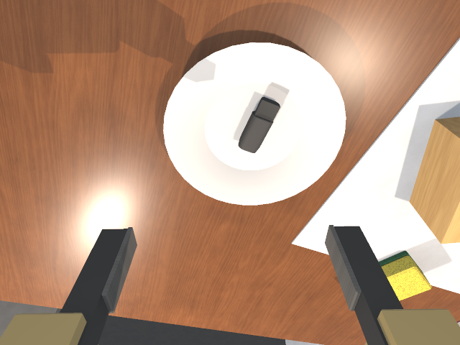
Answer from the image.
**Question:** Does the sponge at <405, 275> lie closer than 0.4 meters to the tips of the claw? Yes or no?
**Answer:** Yes

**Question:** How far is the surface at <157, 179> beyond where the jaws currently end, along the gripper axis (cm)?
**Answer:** 14.4 centimeters

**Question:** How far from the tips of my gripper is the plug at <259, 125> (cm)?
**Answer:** 12.5 centimeters

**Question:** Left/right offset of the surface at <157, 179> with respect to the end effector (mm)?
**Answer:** Left by 72 millimeters

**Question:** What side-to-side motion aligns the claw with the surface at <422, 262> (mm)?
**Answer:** Right by 244 millimeters

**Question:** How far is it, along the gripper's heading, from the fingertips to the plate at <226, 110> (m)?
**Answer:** 0.136 meters

